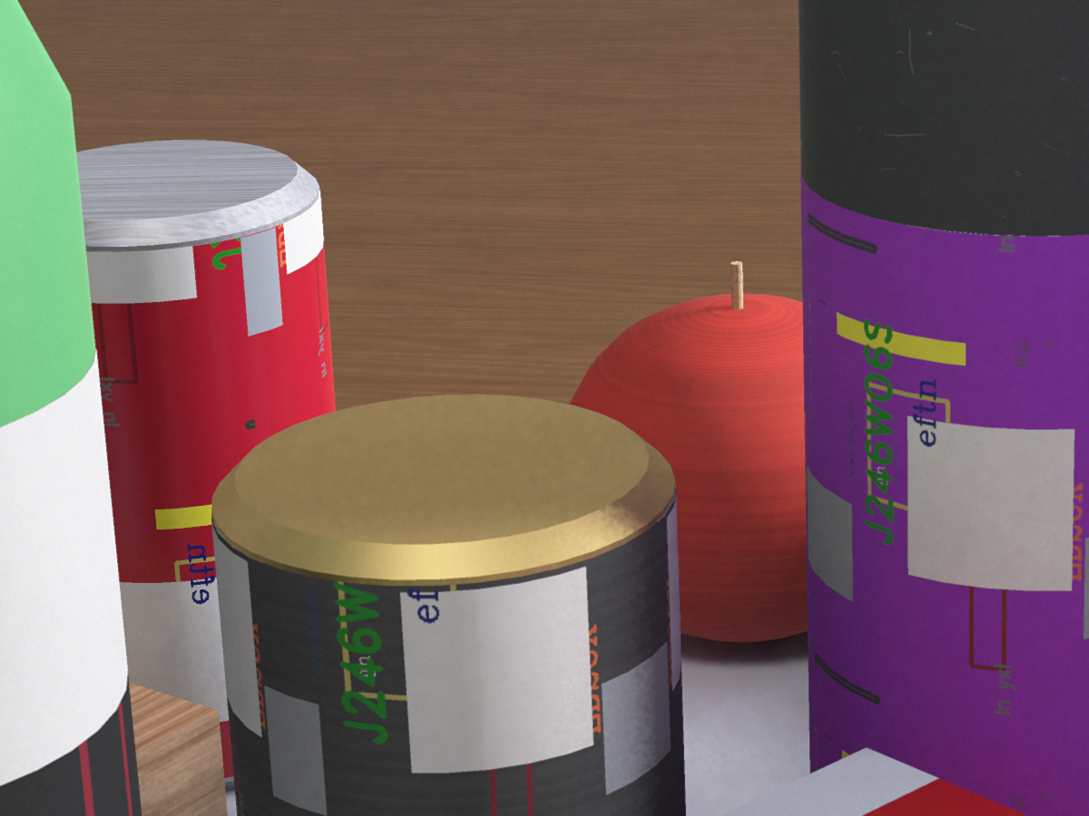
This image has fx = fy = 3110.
Is the point at <521, 171> or is the point at <230, 456> the farther one from the camera?
point at <521, 171>
So which is further, the point at <506, 33> or the point at <934, 282>?
point at <506, 33>
Given the point at <1047, 694> and the point at <755, 288>, return the one farther from the camera.
point at <755, 288>
How far from the camera would you say the point at <367, 709> is? Measure in cm. Leave out the unit.
47.1
